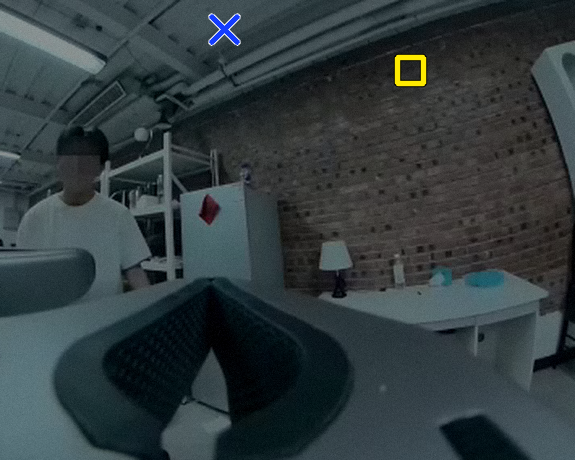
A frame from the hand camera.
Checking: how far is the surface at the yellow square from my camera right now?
About 5.1 ft.

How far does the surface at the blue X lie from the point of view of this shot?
About 5.1 ft.

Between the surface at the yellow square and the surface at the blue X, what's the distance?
About 5.1 ft.

